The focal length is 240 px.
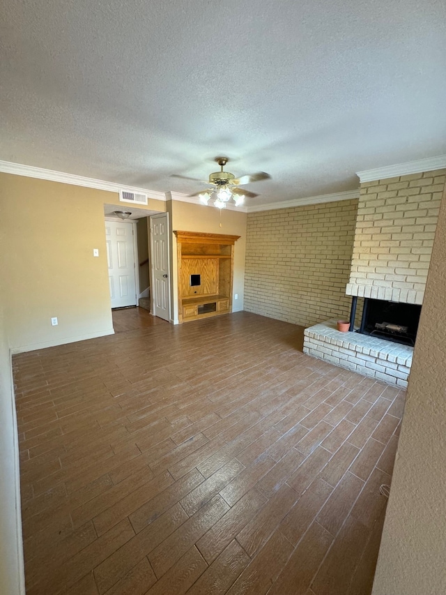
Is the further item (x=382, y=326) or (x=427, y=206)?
(x=382, y=326)

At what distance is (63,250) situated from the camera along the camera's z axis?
11.6ft

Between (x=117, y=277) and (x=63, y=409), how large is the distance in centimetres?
413

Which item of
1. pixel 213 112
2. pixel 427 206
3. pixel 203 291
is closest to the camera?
pixel 213 112

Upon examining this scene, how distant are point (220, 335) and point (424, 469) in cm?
382

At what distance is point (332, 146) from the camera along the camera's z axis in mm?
2318

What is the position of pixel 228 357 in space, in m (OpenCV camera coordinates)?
(0.07, 0.85, 3.41)

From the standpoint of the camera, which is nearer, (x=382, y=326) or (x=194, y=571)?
(x=194, y=571)

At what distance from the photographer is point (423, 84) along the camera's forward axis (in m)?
1.46

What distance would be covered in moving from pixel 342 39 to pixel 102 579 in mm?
2826

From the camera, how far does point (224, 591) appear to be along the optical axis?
109cm

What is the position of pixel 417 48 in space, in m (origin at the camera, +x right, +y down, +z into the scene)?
(0.99, -1.27, 1.22)

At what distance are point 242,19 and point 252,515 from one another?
101 inches

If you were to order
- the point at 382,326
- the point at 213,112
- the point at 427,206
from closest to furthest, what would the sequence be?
the point at 213,112 → the point at 427,206 → the point at 382,326

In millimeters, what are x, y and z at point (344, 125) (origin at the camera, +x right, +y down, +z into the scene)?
(981, -1388, 1935)

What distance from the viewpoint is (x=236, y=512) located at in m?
1.41

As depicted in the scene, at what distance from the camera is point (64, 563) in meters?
1.17

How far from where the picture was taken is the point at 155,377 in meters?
2.84

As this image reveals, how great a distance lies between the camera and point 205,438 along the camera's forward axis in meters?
1.94

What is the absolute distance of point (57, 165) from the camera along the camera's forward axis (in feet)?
9.95

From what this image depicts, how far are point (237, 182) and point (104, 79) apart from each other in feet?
4.62

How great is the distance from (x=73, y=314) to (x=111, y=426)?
237 centimetres

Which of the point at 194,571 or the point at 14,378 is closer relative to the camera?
the point at 194,571
